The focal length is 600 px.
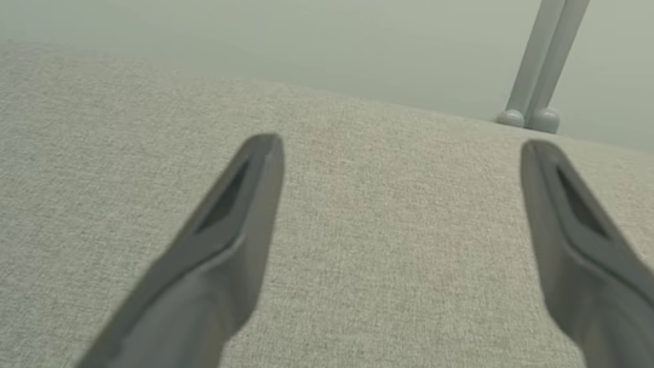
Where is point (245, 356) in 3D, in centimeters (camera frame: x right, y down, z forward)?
(-3.2, 7.0, 25.6)

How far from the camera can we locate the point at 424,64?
75.1cm

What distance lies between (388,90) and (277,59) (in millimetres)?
149

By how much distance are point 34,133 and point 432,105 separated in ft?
1.731

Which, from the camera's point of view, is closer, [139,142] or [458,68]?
[139,142]

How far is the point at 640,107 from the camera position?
77.6 centimetres

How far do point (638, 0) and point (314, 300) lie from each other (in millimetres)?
642

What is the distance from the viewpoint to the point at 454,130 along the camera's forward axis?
45.2cm

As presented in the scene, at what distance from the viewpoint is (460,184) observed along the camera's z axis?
37.9 cm

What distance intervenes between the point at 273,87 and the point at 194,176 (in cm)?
14.1

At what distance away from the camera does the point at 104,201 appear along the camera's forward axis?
1.046 ft

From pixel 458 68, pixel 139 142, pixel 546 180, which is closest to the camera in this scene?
pixel 546 180

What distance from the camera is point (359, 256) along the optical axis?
0.310 meters

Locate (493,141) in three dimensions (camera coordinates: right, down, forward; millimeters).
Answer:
(131, -34, 450)

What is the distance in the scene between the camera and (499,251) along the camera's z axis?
1.074 ft

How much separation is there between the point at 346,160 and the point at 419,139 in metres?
0.071

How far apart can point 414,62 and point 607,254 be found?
2.290 ft

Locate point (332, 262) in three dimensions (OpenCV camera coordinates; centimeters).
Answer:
(0.4, 3.9, 30.5)

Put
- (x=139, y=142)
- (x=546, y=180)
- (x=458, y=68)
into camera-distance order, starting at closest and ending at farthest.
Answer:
(x=546, y=180) → (x=139, y=142) → (x=458, y=68)

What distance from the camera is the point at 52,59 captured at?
45.0 centimetres

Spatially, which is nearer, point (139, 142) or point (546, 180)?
point (546, 180)

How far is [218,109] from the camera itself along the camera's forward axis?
41.4cm
